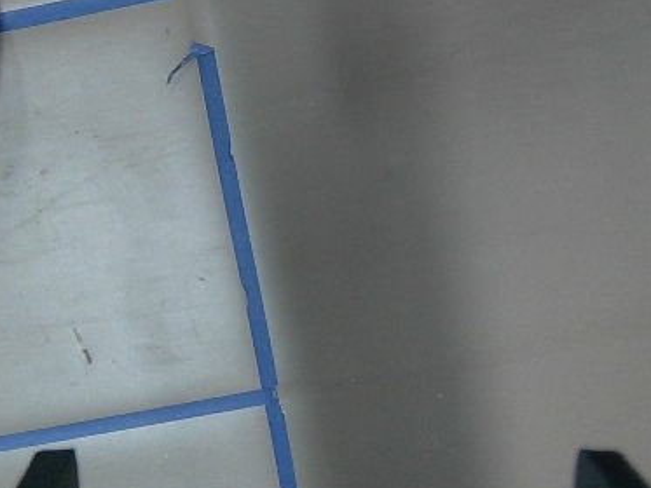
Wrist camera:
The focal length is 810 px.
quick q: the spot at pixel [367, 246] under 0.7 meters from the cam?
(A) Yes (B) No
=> (A)
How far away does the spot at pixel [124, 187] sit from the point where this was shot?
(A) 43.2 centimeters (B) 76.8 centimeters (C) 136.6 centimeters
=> (A)
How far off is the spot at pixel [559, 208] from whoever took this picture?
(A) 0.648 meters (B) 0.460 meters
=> (B)
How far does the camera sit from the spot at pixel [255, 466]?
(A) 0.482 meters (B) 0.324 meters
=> (A)
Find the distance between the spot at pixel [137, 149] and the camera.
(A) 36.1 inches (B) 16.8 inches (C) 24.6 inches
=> (B)
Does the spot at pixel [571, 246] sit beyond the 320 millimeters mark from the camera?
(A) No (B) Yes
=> (B)
